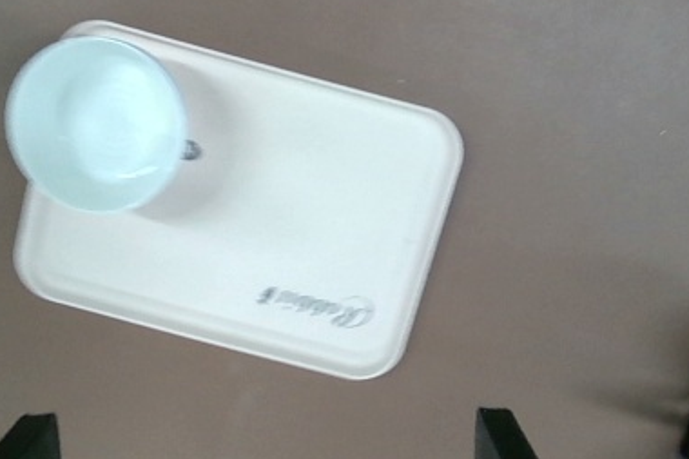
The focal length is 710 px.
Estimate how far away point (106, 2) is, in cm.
51.0
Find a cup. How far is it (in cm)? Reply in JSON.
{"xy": [95, 113], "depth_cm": 50.4}
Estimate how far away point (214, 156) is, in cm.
52.8
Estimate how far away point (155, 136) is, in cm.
50.3
